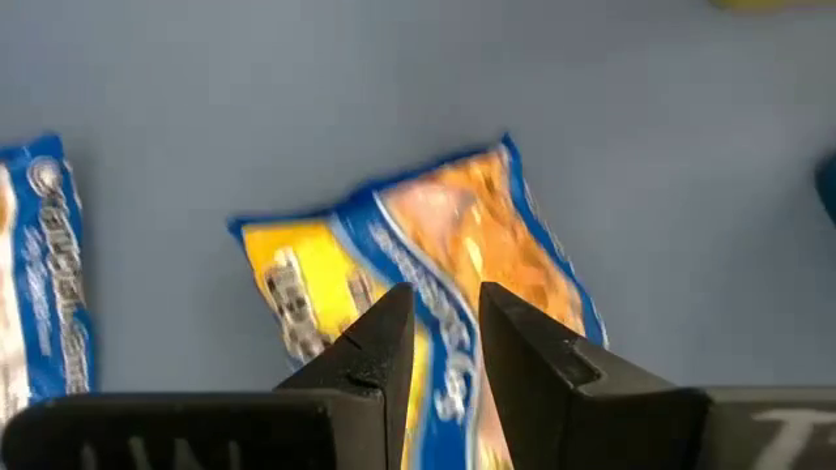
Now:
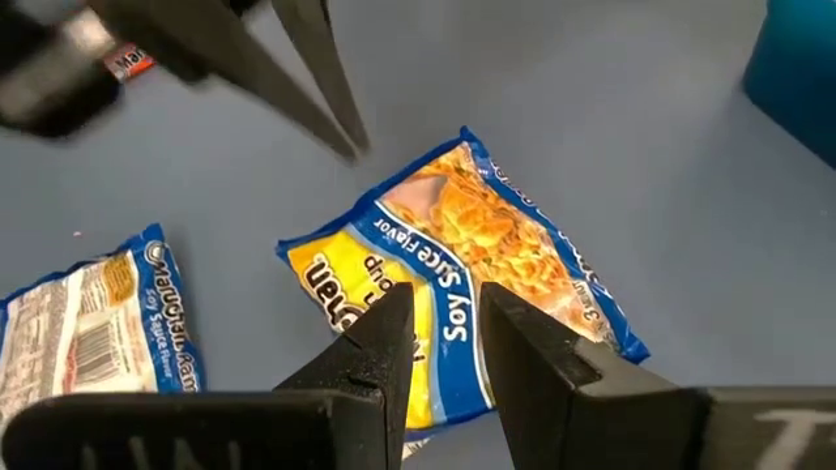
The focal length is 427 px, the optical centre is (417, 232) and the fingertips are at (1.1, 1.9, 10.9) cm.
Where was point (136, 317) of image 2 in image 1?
[4, 265]
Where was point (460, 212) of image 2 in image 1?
[484, 248]
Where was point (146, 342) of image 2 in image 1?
[16, 302]
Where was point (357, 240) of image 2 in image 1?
[341, 244]
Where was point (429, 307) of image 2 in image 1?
[425, 365]
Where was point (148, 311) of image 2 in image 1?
[24, 258]
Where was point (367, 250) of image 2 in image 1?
[354, 262]
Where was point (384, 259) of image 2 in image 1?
[375, 283]
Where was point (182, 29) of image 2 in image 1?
out of view
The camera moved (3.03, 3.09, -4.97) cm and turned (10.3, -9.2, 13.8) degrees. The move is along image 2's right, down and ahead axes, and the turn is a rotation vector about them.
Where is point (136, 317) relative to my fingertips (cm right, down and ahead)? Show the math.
In image 1: (4, 265)
Lens distortion: small
With the camera's turn undone = (4, 265) rotated by (-10.3, 9.2, -13.8) degrees = (130, 418)
Disparity in y = 418 - 317 = 101 px
Pixels from centre = 418 - 232 = 186 px
Depth = (focal length * move down - pixels from centre * move ahead) / disparity = (427 * 3.09 - 186 * (-4.97)) / 101 = (1319.43 - (-924.42)) / 101 = 2243.85 / 101 = 22.2 cm
Right of the camera ~ -14.8 cm
Down from the camera ~ 4.5 cm
From the fingertips = (right, down, depth) - fingertips = (-14.8, 4.5, 22.2) - (1.1, 1.9, 10.9) = (-15.9, 2.6, 11.3) cm
If I closed now, would that point be between the fingertips? no
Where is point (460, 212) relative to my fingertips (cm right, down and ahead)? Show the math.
In image 1: (484, 248)
Lens distortion: small
With the camera's turn undone = (484, 248) rotated by (-10.3, 9.2, -13.8) degrees = (570, 302)
Disparity in x = 570 - 460 = 110 px
Pixels from centre = 570 - 417 = 153 px
Depth = (focal length * move right - pixels from centre * move ahead) / disparity = (427 * 3.03 - 153 * (-4.97)) / 110 = (1293.81 - (-760.41)) / 110 = 2054.22 / 110 = 18.7 cm
Right of the camera = (x - centre x) * depth / focal length = (460 - 417) * 18.7 / 427 = 1.9 cm
Down from the camera = (y - centre y) * depth / focal length = (212 - 232) * 18.7 / 427 = -0.9 cm
From the fingertips = (right, down, depth) - fingertips = (1.9, -0.9, 18.7) - (1.1, 1.9, 10.9) = (0.8, -2.8, 7.8) cm
If I closed now, would that point be between the fingertips? no
